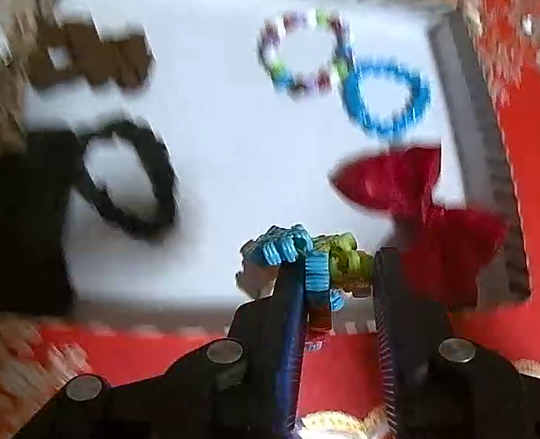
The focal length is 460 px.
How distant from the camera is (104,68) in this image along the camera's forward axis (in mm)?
245

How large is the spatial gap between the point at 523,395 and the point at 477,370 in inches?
0.42

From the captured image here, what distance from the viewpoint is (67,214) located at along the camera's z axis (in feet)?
0.749

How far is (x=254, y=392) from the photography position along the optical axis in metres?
0.081

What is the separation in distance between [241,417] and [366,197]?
8.00 inches

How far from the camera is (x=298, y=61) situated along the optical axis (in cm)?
29.1

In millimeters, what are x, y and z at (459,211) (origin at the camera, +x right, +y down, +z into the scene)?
(111, -2, 257)

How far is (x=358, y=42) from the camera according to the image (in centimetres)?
30.7

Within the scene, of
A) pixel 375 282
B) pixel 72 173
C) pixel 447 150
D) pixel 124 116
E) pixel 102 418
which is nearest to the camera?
pixel 102 418

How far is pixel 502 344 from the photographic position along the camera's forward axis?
0.879ft

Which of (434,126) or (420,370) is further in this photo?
(434,126)

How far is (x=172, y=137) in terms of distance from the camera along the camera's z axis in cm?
25.6

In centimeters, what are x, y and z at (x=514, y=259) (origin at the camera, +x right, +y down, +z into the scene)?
(14.5, 2.8, 25.1)

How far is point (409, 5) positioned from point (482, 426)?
313 millimetres

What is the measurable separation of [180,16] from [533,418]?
29.0 centimetres

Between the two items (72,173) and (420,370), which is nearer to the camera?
(420,370)

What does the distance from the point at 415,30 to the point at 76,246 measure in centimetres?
28.5

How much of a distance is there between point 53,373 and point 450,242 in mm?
227

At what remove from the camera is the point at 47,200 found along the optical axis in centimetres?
20.4

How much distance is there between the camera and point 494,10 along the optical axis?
1.210 ft

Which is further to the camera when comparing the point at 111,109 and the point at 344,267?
the point at 111,109

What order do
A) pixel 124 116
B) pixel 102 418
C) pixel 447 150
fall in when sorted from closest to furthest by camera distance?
1. pixel 102 418
2. pixel 124 116
3. pixel 447 150

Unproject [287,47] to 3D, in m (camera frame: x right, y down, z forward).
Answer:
(0.010, -0.113, 0.292)
